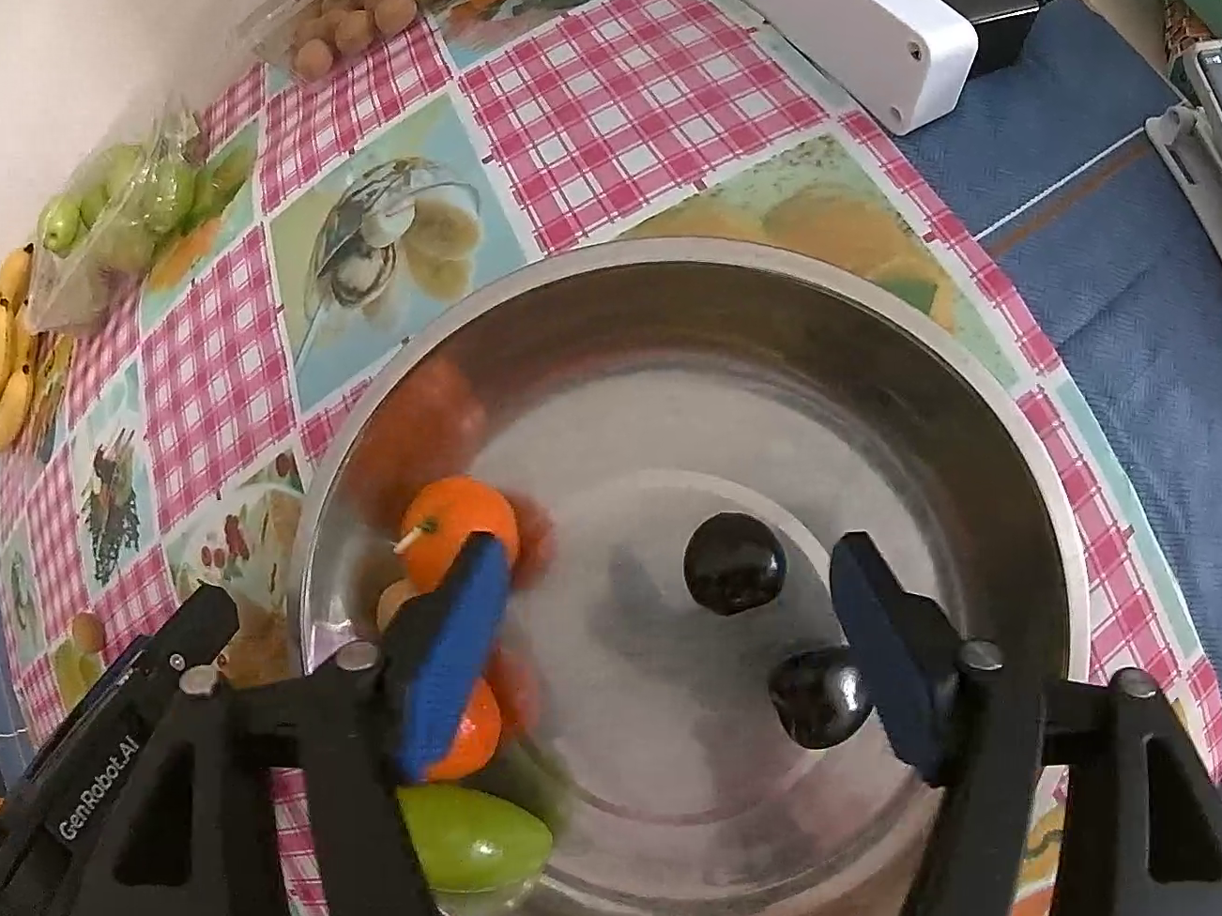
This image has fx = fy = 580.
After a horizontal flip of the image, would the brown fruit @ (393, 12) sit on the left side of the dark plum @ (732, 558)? No
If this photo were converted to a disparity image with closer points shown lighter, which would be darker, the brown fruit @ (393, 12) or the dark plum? The brown fruit
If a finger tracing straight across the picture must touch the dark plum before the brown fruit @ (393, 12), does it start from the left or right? Right
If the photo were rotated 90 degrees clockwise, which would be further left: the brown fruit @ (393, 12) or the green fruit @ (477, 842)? The green fruit
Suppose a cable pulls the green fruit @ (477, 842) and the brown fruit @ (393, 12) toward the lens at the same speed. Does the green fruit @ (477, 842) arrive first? Yes
